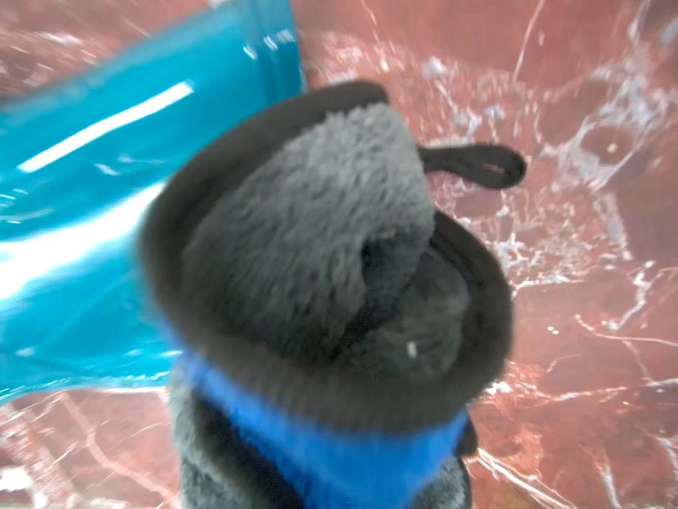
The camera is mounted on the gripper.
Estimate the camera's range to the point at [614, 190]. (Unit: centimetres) Approx. 14.2 cm
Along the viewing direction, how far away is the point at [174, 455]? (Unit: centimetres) Approx. 18.1 cm
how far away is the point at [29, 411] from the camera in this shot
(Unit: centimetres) Approx. 18.0 cm
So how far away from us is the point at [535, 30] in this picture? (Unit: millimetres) Approx. 131 mm
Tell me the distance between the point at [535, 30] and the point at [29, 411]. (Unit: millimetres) Approx. 360 mm
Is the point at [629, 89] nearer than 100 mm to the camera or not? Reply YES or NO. NO
